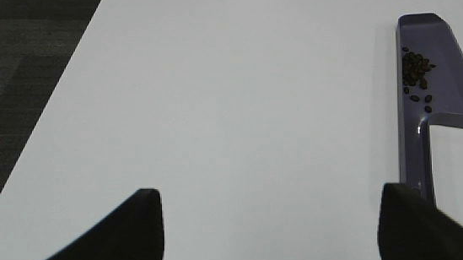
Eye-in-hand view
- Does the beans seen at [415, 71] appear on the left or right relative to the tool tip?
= right
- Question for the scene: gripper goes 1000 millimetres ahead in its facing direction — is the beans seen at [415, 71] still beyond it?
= no
